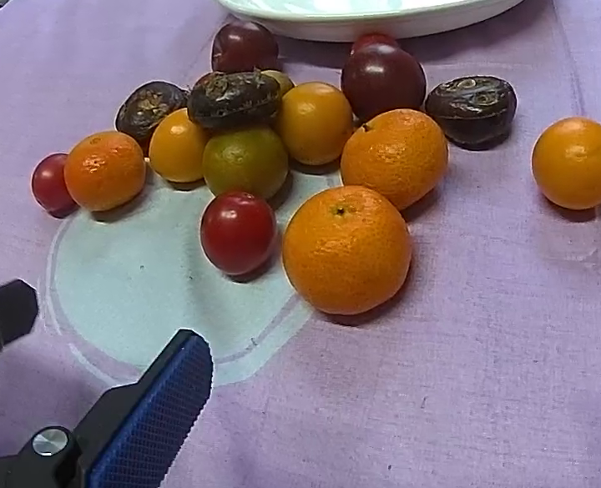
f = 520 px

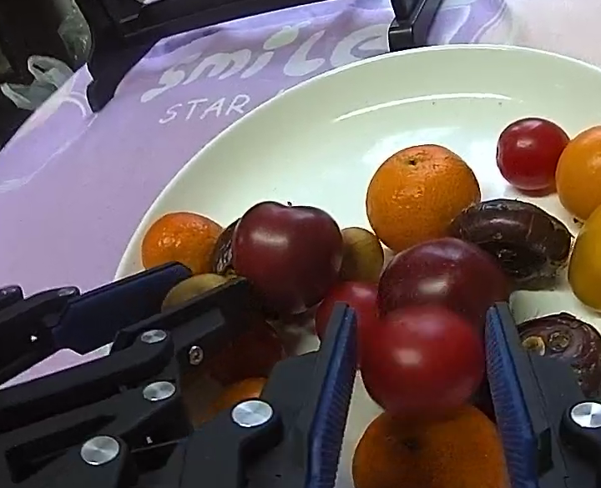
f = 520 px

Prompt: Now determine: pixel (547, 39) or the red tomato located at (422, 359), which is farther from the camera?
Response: pixel (547, 39)

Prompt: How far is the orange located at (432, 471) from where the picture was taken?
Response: 120 millimeters

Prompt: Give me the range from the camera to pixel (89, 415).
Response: 94 millimeters

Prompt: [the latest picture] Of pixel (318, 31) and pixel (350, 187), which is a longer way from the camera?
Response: pixel (318, 31)

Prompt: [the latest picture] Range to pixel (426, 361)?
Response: 117 millimeters

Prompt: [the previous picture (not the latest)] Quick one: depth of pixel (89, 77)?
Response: 357 millimeters

